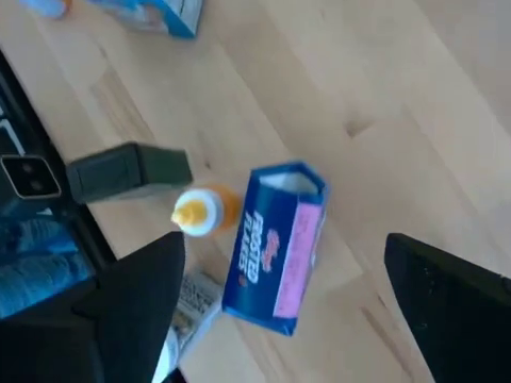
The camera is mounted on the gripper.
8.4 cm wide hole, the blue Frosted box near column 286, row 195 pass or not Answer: Yes.
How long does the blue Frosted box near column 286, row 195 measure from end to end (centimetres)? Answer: 7.8
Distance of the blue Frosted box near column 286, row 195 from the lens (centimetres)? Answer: 15.5
